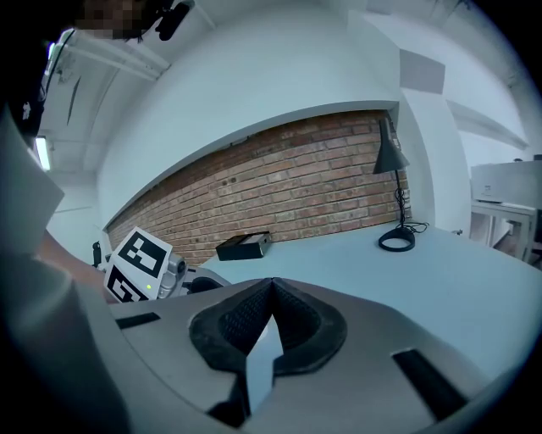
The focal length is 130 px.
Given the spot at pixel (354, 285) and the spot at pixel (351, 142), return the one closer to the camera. the spot at pixel (354, 285)
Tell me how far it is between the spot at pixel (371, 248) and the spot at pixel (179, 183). approx. 51.9 inches
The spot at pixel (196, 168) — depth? approx. 33.1 inches
